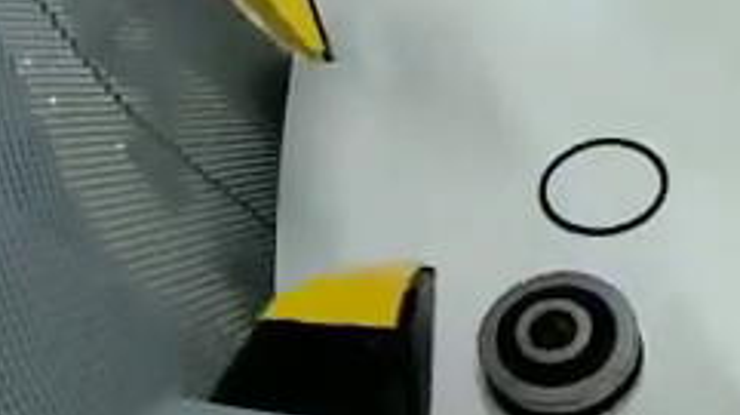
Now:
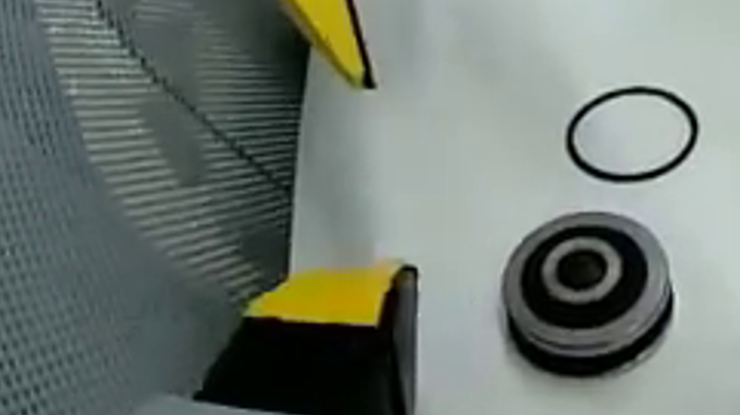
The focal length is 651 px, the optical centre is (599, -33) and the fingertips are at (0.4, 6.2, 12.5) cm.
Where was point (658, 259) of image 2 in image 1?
[628, 319]
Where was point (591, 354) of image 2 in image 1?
[564, 410]
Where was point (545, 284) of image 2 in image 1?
[518, 344]
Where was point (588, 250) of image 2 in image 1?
[559, 311]
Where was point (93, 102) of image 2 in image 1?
[75, 140]
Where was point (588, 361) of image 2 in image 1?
out of view
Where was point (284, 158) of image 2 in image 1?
[264, 191]
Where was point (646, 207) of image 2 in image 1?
[616, 263]
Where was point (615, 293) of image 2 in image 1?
[586, 353]
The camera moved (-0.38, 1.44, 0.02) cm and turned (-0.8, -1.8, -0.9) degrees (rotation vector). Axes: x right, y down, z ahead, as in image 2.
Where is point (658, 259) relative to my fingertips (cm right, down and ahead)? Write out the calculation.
Match in image 1: (628, 319)
Lens distortion: too large to triangulate
Depth by eye ≈ 14.6 cm
Right of the camera ≈ 1.4 cm
Down from the camera ≈ 7.1 cm
From the fingertips = (right, down, depth) − fingertips = (1.4, 7.1, 14.6) − (0.4, 6.2, 12.5) = (1.0, 0.9, 2.1) cm
Between the fingers? no
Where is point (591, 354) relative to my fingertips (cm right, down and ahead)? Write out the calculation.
Match in image 1: (564, 410)
Lens distortion: too large to triangulate
Depth by eye ≈ 12.9 cm
Right of the camera ≈ -0.2 cm
Down from the camera ≈ 8.8 cm
From the fingertips = (right, down, depth) − fingertips = (-0.2, 8.8, 12.9) − (0.4, 6.2, 12.5) = (-0.6, 2.6, 0.4) cm
Between the fingers? no
